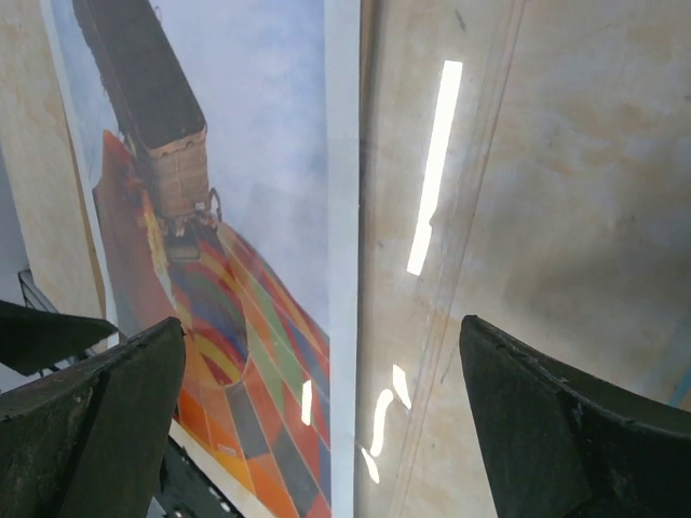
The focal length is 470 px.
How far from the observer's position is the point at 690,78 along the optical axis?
111 millimetres

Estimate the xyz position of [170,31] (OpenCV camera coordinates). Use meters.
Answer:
(-0.091, -0.118, 0.239)

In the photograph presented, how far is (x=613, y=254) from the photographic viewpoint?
0.133 meters

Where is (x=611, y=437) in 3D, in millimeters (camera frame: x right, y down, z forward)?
(40, 27, 71)

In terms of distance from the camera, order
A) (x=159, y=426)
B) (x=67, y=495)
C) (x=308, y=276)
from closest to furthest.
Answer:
(x=67, y=495)
(x=159, y=426)
(x=308, y=276)

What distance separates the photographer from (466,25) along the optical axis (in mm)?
142

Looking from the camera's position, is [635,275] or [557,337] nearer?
[635,275]

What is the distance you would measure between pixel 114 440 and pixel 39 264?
585mm

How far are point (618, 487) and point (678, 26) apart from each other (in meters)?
0.104

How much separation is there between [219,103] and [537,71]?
153 mm

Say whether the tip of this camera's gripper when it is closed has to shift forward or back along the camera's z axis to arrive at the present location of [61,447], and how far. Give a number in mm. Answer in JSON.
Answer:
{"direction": "back", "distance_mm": 71}

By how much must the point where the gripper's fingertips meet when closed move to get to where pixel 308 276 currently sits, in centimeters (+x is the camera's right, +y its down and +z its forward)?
(-1.0, -1.3, 7.1)

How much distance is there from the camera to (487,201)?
0.154m

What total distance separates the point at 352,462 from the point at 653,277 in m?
0.168

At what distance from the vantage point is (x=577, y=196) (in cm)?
13.5

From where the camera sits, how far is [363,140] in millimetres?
180

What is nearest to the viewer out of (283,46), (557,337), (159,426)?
(159,426)

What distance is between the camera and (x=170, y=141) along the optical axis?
27.1 centimetres

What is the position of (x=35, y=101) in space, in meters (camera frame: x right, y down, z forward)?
(-0.284, -0.144, 0.417)

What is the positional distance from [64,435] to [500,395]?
0.094 metres

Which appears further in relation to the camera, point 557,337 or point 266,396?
point 266,396

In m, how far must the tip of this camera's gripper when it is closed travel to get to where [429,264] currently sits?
0.052

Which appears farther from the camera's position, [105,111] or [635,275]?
[105,111]

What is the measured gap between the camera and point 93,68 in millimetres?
310

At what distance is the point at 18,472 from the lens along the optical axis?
6.7 cm

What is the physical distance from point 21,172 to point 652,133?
0.594 m

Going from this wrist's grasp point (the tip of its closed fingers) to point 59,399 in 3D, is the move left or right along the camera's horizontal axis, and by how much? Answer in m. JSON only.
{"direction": "left", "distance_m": 0.043}
